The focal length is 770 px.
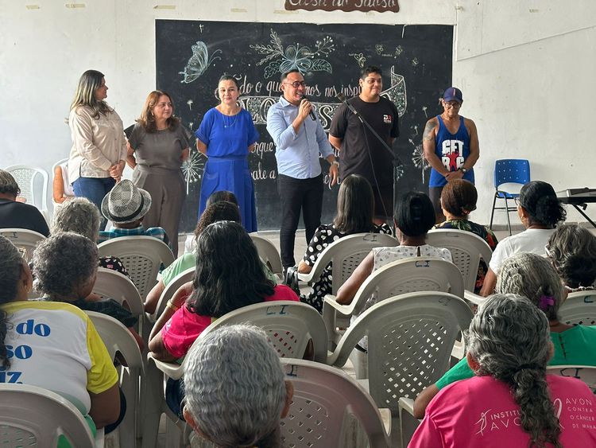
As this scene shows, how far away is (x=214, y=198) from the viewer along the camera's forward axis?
3.92 meters

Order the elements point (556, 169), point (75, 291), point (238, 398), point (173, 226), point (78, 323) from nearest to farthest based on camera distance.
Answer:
point (238, 398)
point (78, 323)
point (75, 291)
point (173, 226)
point (556, 169)

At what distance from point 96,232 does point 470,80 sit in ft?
19.3

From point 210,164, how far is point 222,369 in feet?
15.4

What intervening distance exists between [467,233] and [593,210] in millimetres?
5609

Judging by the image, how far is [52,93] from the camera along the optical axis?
726 centimetres

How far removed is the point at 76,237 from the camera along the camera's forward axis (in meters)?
2.28

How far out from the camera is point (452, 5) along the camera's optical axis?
8.05 meters

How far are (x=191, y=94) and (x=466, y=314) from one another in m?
5.50

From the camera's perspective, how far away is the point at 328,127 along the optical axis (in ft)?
26.2

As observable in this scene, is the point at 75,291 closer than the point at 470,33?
Yes

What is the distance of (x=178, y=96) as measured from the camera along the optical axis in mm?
7551

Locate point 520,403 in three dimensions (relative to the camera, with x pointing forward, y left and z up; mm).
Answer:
(1563, -455, -365)

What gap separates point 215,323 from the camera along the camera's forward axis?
216 centimetres

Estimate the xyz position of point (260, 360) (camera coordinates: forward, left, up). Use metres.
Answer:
(1.32, 0.07, -0.24)

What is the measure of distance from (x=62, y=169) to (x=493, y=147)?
463cm

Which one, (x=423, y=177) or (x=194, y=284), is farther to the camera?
(x=423, y=177)

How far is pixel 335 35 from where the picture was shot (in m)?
7.82

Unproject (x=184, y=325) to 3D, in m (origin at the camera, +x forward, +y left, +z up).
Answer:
(2.38, 0.35, -0.32)

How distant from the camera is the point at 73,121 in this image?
547 centimetres

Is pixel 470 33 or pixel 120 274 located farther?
pixel 470 33

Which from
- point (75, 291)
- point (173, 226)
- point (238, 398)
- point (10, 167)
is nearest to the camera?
point (238, 398)

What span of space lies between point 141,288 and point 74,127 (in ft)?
6.91
